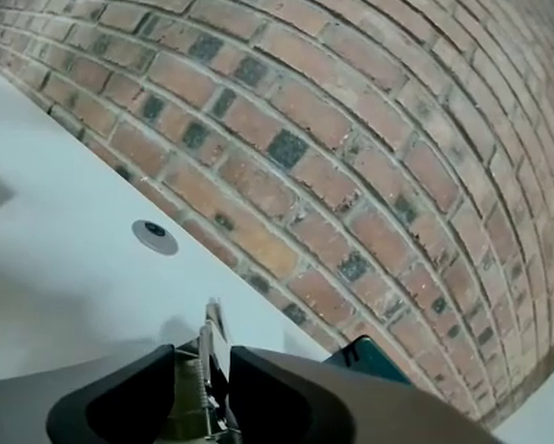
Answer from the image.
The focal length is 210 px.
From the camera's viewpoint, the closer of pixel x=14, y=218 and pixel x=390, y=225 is pixel x=14, y=218.
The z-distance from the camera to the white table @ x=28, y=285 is 61 millimetres.
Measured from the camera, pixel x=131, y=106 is 253 millimetres away.
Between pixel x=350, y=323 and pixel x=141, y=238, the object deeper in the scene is pixel x=350, y=323.
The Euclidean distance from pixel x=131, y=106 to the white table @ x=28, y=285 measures 301 millimetres.
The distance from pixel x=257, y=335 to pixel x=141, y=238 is 158 millimetres.
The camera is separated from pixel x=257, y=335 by 200 millimetres.
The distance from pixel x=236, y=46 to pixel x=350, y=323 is 441 millimetres.
